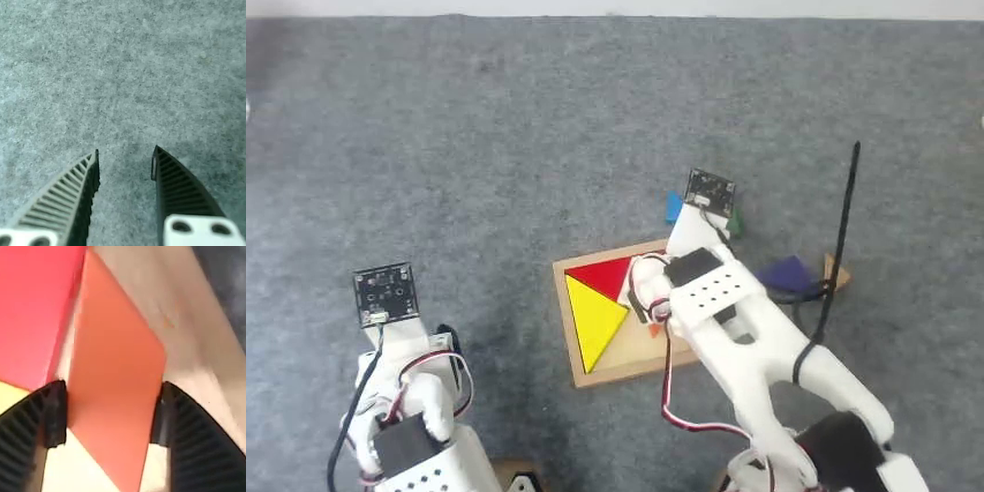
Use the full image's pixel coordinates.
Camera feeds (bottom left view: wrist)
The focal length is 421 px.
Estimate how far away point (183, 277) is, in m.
0.122
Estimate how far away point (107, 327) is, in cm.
11.1
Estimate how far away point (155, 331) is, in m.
0.134
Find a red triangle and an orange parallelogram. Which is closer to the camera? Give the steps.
Red triangle: pixel (2, 304), depth ≈ 13.6 cm
Orange parallelogram: pixel (113, 370), depth ≈ 11.3 cm
Compare the depths: 11.3 < 13.6
Closer: orange parallelogram
